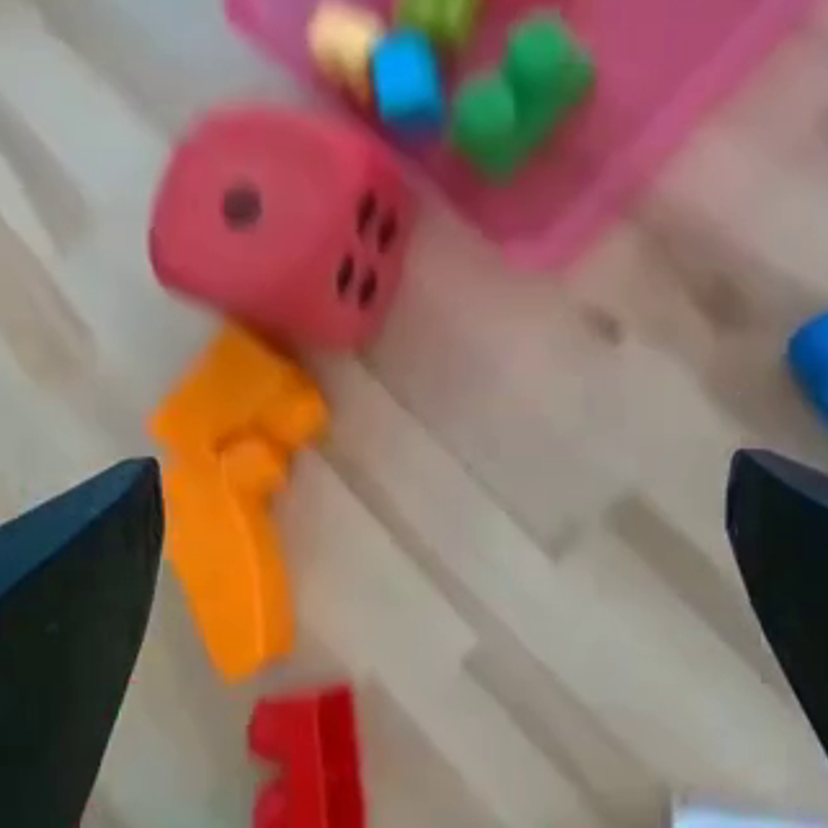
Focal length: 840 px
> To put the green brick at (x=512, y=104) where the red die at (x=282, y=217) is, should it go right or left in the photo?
left
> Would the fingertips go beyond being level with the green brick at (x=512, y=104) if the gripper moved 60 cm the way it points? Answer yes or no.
yes
